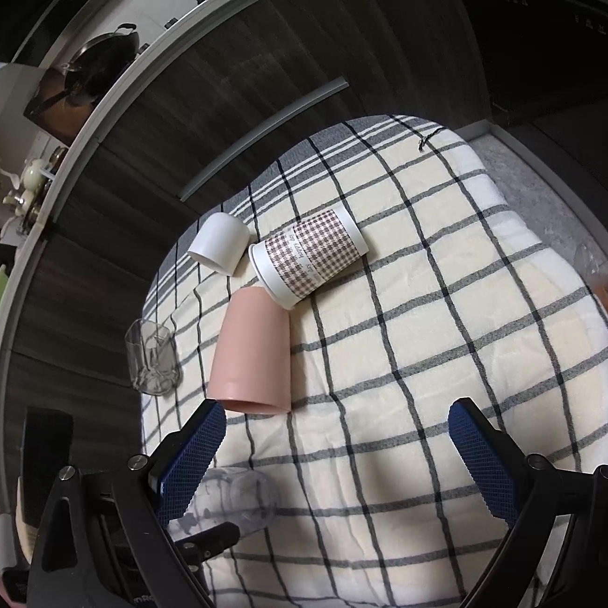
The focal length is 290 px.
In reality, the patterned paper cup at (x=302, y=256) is 6 centimeters wide.
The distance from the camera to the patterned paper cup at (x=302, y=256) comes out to 23 centimeters.
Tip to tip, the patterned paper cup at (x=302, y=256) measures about 9 centimeters.
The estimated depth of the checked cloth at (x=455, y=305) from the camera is 22 centimeters.
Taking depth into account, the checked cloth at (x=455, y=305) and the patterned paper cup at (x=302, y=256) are 13 centimeters apart.
